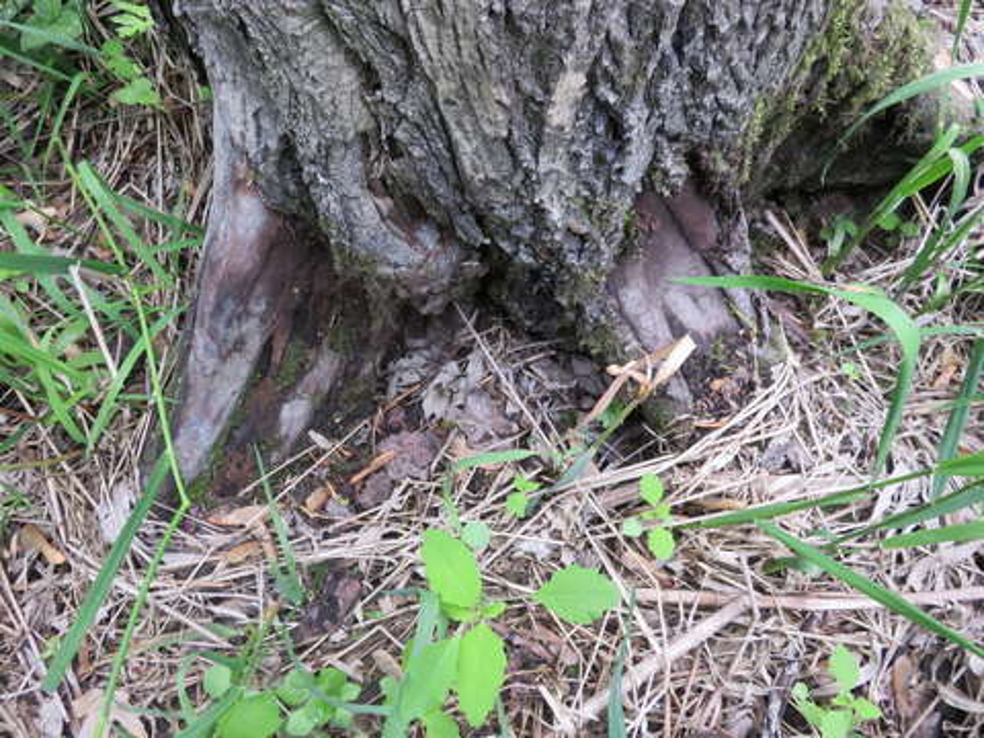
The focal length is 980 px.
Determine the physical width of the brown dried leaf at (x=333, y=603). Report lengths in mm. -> 18 millimeters
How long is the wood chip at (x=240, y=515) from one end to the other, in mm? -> 32 millimeters
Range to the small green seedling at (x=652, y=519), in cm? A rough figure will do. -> 47 centimeters
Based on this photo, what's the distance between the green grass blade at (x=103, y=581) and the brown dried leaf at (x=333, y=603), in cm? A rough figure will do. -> 10 centimeters
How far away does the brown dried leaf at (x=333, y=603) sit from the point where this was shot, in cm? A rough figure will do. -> 46 centimeters
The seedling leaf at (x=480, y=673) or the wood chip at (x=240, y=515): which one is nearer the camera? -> the seedling leaf
